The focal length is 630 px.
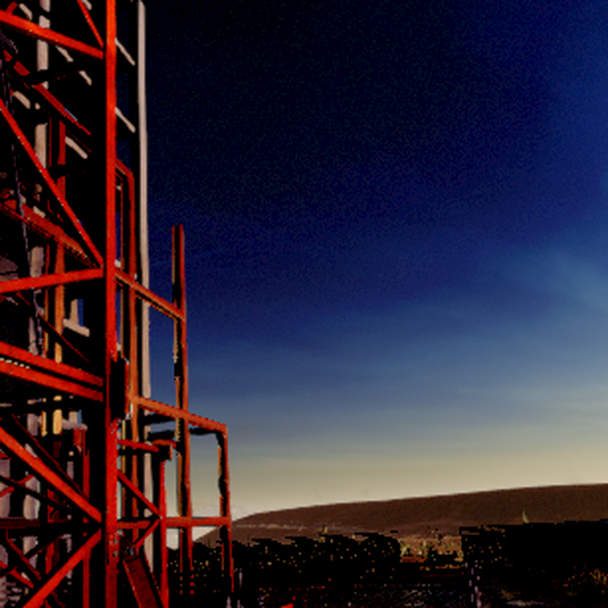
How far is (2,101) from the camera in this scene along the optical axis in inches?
217

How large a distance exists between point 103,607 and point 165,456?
5.78 meters

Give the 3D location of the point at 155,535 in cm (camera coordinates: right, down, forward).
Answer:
(-259, 402, 1043)

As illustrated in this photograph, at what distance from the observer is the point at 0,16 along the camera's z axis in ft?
17.8

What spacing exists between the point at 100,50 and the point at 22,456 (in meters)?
4.55

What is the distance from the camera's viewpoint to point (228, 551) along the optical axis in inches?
1013

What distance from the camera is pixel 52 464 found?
5.79 m

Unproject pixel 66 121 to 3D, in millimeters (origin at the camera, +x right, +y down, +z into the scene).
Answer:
(-2603, -1932, 7022)

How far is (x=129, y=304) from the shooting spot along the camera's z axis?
21.3 metres

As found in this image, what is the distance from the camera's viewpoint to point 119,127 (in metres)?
32.9

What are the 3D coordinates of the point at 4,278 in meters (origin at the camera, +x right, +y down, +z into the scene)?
(-13.06, -1.01, 27.17)

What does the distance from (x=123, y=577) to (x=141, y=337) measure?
2506 cm

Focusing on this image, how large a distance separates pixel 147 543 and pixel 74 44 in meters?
24.5

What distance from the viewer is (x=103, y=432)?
570 centimetres

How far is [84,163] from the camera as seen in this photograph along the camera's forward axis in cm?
677

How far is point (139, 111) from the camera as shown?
111ft
